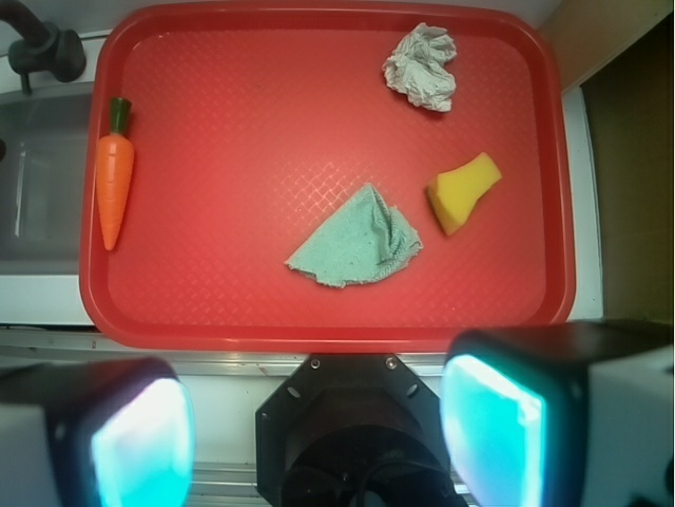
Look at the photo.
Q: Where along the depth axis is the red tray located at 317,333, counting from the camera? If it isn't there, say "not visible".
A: Approximately 281 mm.
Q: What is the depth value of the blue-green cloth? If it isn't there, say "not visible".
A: Approximately 284 mm.
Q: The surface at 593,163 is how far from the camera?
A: Approximately 306 mm.
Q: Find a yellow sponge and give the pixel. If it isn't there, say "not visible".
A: 462,193
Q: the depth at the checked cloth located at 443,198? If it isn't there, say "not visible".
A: not visible
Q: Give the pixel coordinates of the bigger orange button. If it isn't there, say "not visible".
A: not visible
